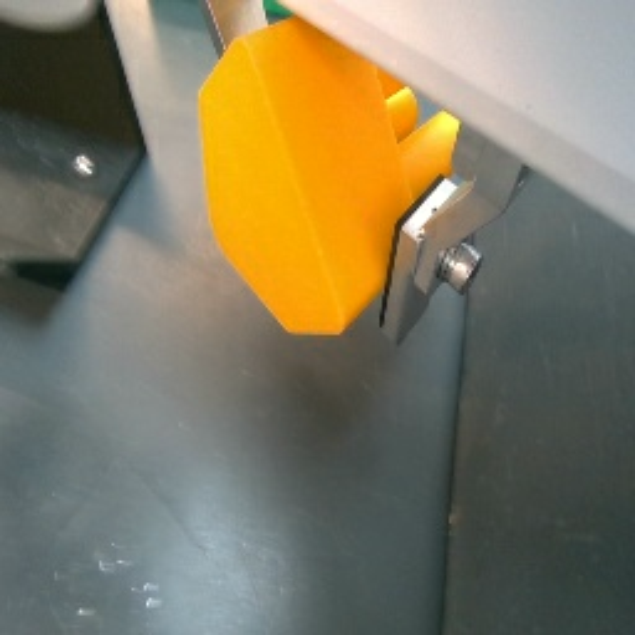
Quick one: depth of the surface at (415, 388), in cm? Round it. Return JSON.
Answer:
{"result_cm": 19}
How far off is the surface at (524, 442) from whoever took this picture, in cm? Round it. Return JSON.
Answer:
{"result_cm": 15}
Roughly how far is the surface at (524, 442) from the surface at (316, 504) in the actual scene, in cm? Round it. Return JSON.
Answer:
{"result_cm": 8}
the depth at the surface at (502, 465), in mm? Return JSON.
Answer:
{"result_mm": 150}
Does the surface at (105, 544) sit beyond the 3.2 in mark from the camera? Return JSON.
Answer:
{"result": true}
